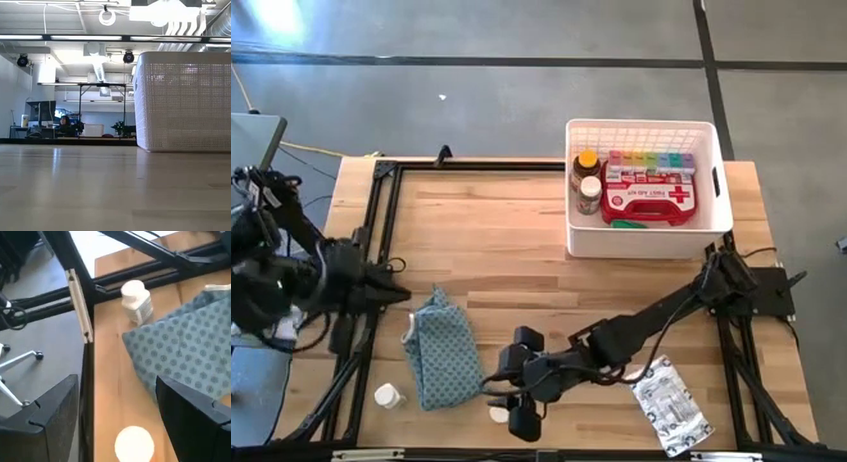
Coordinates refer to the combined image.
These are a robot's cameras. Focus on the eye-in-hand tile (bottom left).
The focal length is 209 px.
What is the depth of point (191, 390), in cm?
8.5
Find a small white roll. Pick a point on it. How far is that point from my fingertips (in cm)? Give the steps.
Where the fingertips would meet: pixel (120, 382), depth: about 10.9 cm
Small white roll: pixel (133, 443), depth: about 24.6 cm
Forward = object depth - fingertip depth = 24.6 - 10.9 = 13.7 cm
Right of the fingertips: about 2.9 cm
Down from the fingertips: about 9.6 cm
Total distance = sqrt(forward^2 + right^2 + down^2) = sqrt(13.7^2 + 2.9^2 + 9.6^2) = 17.0 cm
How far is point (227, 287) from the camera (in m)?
0.32
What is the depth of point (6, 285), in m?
2.56
